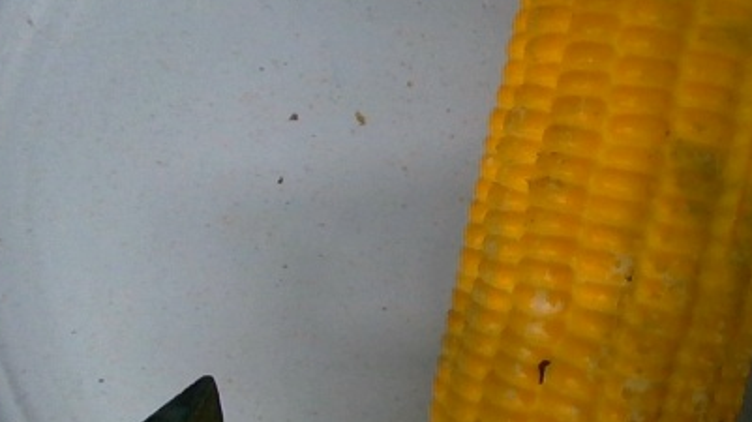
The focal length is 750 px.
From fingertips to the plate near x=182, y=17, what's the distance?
About 10.7 cm

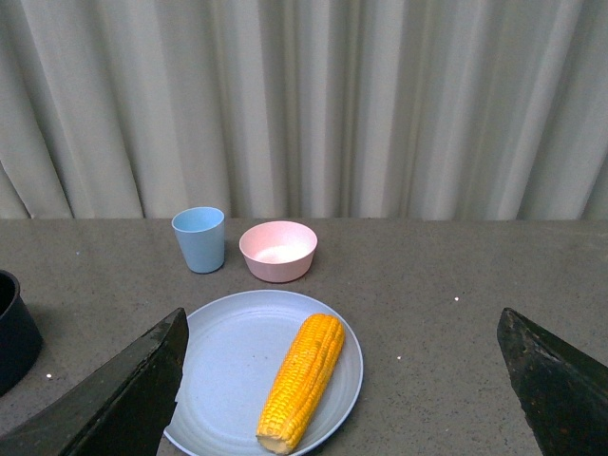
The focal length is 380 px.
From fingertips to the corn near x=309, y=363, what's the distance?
About 29.1 cm

